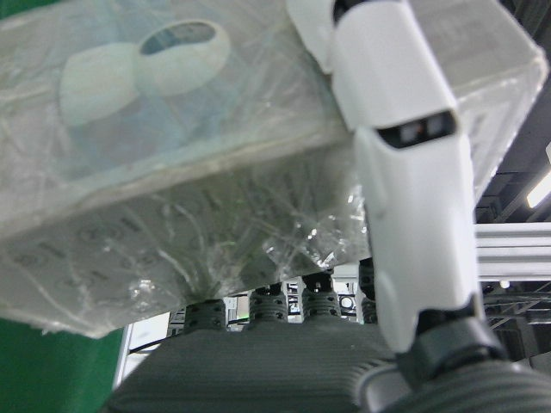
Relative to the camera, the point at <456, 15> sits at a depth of 0.093 metres.
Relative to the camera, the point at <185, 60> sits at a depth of 0.114 metres.
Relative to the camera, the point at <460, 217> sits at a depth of 0.076 metres.
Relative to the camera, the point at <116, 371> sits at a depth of 0.284 metres.
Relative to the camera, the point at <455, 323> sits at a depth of 0.074 metres.
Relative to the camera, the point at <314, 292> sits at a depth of 0.183 metres.
